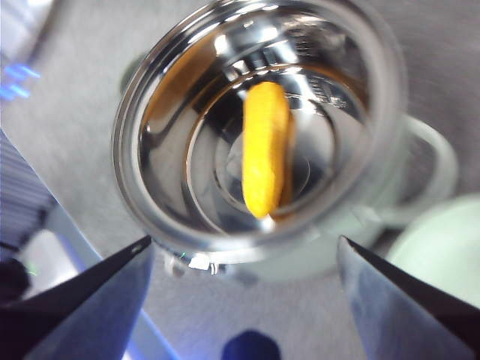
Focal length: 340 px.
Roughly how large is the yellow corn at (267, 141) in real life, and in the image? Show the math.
Physical size ≈ 13.1 cm
Edges: (266, 217), (269, 81)
Apparent size = √((269 - 266)² + (217 - 81)²) = 136 px
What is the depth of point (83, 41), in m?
0.633
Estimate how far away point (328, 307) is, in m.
0.312
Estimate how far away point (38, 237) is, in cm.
49.6
